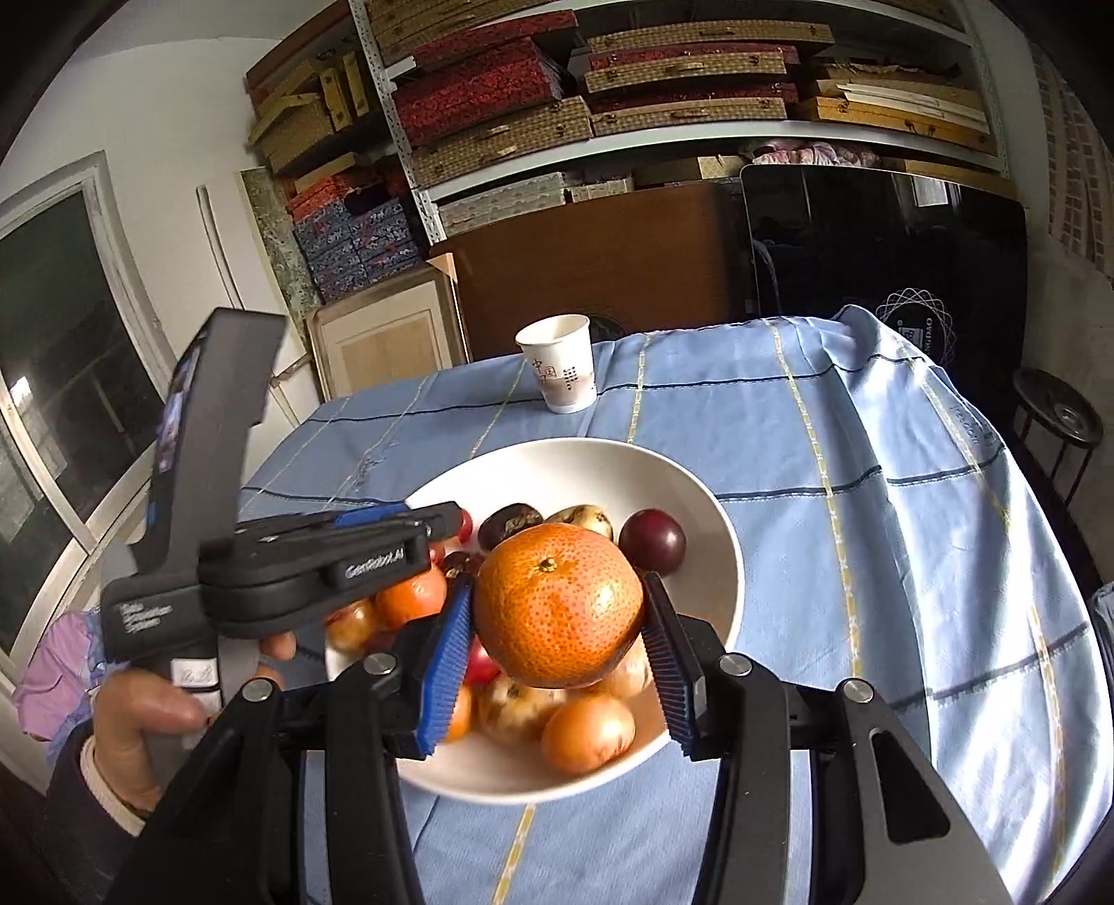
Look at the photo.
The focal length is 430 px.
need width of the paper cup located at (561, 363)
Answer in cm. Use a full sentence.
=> The true width of the paper cup located at (561, 363) is 6.1 cm.
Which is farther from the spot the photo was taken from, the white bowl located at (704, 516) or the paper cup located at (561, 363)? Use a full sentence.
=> Between the white bowl located at (704, 516) and the paper cup located at (561, 363), the more distant from the lens is the paper cup.
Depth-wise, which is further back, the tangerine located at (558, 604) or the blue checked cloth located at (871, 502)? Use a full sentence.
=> Between the tangerine located at (558, 604) and the blue checked cloth located at (871, 502), the one lying at greater depth is the blue checked cloth.
